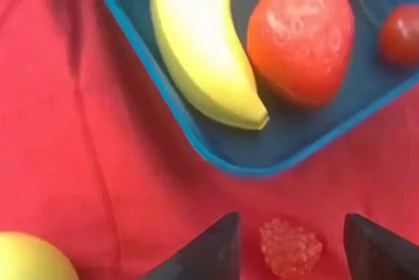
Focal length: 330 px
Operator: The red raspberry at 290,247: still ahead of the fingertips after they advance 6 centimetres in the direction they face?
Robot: no
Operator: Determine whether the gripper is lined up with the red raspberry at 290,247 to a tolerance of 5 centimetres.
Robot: yes
